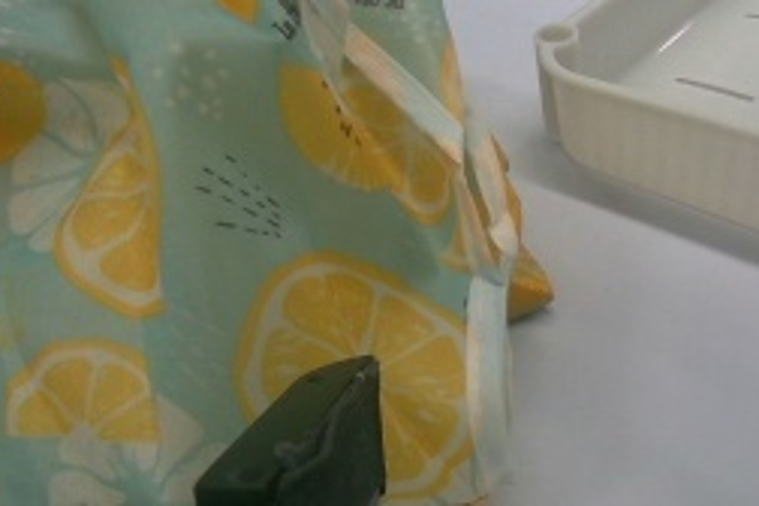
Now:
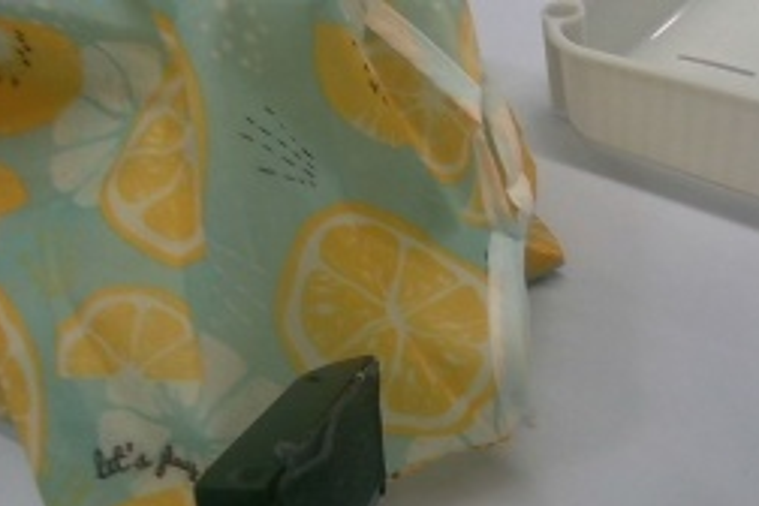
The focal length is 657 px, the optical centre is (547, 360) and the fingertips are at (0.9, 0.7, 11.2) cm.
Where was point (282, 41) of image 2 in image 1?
[244, 85]
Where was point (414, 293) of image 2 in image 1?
[387, 346]
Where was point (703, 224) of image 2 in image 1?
[698, 257]
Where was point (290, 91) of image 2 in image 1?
[253, 137]
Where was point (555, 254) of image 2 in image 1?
[544, 290]
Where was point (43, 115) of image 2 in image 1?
[3, 152]
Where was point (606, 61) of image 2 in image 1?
[599, 89]
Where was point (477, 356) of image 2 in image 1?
[453, 413]
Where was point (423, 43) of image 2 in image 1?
[402, 78]
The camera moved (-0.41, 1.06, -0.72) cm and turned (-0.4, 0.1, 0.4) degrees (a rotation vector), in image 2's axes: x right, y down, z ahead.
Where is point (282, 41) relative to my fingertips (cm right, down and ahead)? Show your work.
Match in image 1: (244, 85)
Lens distortion: small
Without the rotation = (244, 85) rotated by (0.4, -0.1, -0.4) degrees = (240, 82)
Parallax in x = 240 - 282 = -42 px
Pixels from centre = 240 - 547 = -307 px
Depth = (focal length * move right - pixels from centre * move ahead) / parallax = (657 * (-0.41) - (-307) * (-0.72)) / (-42) = (-269.37 - 221.04) / (-42) = -490.41 / (-42) = 11.7 cm
Right of the camera = (x - centre x) * depth / focal length = (282 - 547) * 11.7 / 657 = -4.7 cm
Down from the camera = (y - centre y) * depth / focal length = (41 - 360) * 11.7 / 657 = -5.7 cm
Offset = (right, down, depth) - fingertips = (-4.7, -5.7, 11.7) - (0.9, 0.7, 11.2) = (-5.6, -6.4, 0.5) cm
Would the fingertips close on that exact spot? no
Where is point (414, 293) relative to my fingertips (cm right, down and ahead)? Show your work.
Match in image 1: (387, 346)
Lens distortion: small
Without the rotation = (387, 346) rotated by (0.4, -0.1, -0.4) degrees = (386, 343)
Parallax in y = 343 - 293 = 50 px
Pixels from centre = 343 - 360 = -17 px
Depth = (focal length * move down - pixels from centre * move ahead) / parallax = (657 * 1.06 - (-17) * (-0.72)) / 50 = (696.42 - 12.24) / 50 = 684.18 / 50 = 13.7 cm
Right of the camera = (x - centre x) * depth / focal length = (414 - 547) * 13.7 / 657 = -2.8 cm
Down from the camera = (y - centre y) * depth / focal length = (293 - 360) * 13.7 / 657 = -1.4 cm
Offset = (right, down, depth) - fingertips = (-2.8, -1.4, 13.7) - (0.9, 0.7, 11.2) = (-3.7, -2.1, 2.5) cm
Would the fingertips close on that exact spot? no
